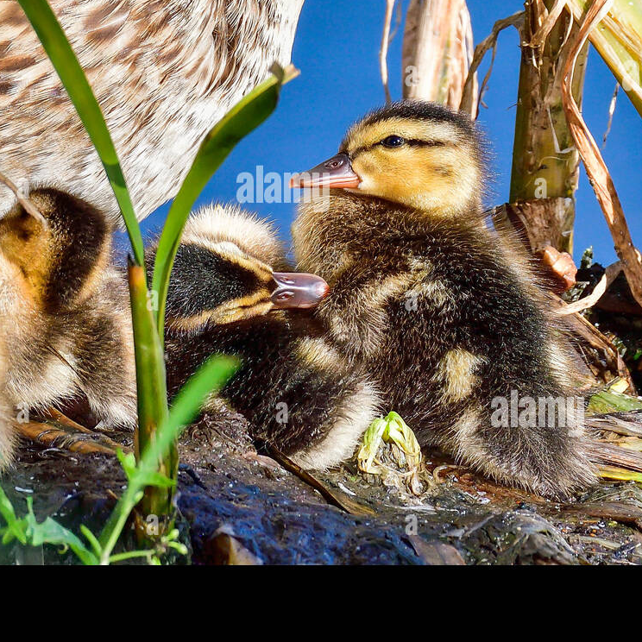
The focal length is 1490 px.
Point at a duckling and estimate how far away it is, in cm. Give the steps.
Position in the image: (440, 299)
Edge pixels: (349, 131), (548, 495)
Size in pixels = sqrt((548 - 349)^2 + (495 - 131)^2) = 415 px
Physical size: about 10.5 cm
Distance from the camera = focal length * physical size / size in pixels = 1490 * 10.5 / 415 = 37.7 cm
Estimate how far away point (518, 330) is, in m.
0.370
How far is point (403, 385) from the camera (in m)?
0.370
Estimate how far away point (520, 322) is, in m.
0.372
